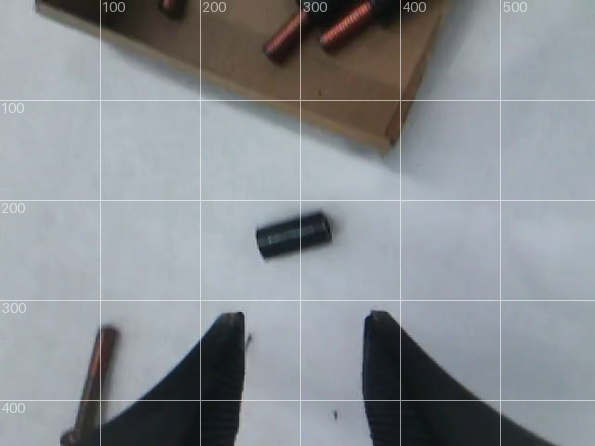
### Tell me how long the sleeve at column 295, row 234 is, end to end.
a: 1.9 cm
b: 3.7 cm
b: 3.7 cm

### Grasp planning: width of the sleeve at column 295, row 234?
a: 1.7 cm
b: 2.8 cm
a: 1.7 cm

